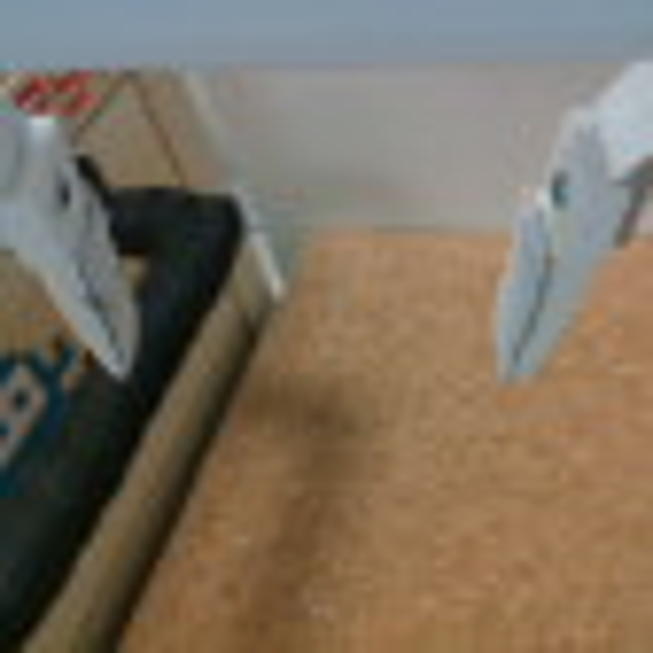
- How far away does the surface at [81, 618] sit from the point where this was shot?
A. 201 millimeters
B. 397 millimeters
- B.
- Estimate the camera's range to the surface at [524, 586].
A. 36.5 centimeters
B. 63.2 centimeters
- A.
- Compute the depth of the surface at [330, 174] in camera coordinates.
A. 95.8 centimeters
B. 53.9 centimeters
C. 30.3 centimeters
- B.
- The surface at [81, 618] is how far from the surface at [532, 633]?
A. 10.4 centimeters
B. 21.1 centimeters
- B.
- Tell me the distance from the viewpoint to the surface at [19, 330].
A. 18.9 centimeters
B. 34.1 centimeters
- B.
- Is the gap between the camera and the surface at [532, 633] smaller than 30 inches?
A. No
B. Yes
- B.
